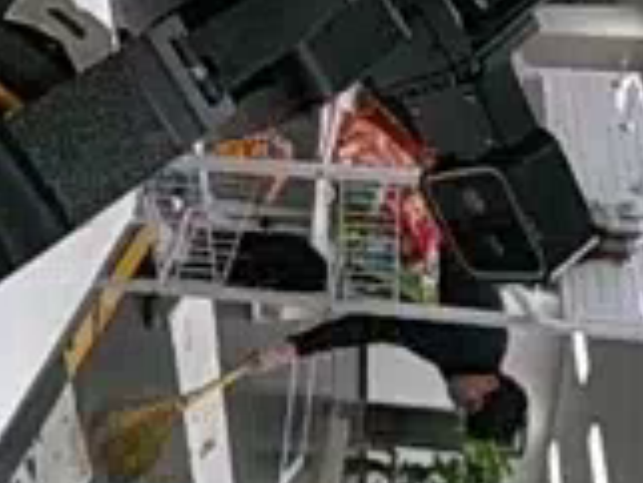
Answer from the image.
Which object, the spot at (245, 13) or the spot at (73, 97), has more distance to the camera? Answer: spot at (245, 13)
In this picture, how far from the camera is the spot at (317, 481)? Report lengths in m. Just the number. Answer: 7.88
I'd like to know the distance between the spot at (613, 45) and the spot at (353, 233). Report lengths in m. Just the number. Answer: 5.73
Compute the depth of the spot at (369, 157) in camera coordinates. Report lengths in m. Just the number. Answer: 1.29
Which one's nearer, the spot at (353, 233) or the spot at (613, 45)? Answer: spot at (353, 233)
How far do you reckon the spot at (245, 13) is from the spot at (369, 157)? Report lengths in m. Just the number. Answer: 1.09
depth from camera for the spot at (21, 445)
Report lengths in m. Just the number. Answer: 2.28
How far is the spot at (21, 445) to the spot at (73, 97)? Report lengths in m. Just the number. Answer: 2.30
